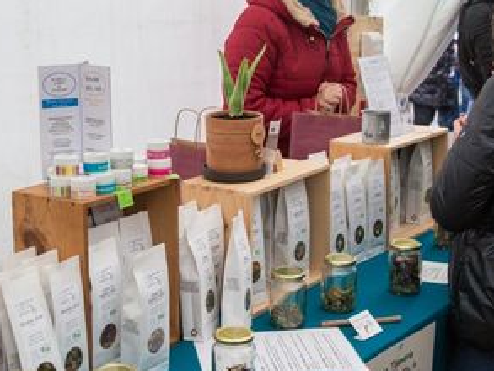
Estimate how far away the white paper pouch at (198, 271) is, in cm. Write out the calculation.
Edge pixels: (194, 203), (198, 341)
Real size ≈ 25.3 cm
Apparent size = sqrt((198 - 194)^2 + (341 - 203)^2) = 138 px
Focal length ≈ 890 px
Distance from the camera = focal length * real size / apparent size = 890 * 25.3 / 138 = 163.2 cm
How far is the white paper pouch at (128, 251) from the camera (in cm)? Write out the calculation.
Edge pixels: (134, 214), (134, 364)
Real size ≈ 24.9 cm
Apparent size = 364 - 214 = 150 px
Distance from the camera = focal length * real size / apparent size = 890 * 24.9 / 150 = 147.7 cm
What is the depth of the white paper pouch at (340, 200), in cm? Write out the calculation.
Edge pixels: (339, 159), (340, 252)
Real size ≈ 21.0 cm
Apparent size = sqrt((340 - 339)^2 + (252 - 159)^2) = 93 px
Distance from the camera = focal length * real size / apparent size = 890 * 21.0 / 93 = 201.0 cm
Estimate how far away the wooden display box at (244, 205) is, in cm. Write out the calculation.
Edge pixels: (180, 202), (330, 202)
Real size ≈ 31.1 cm
Apparent size = 330 - 180 = 150 px
Distance from the camera = focal length * real size / apparent size = 890 * 31.1 / 150 = 184.5 cm
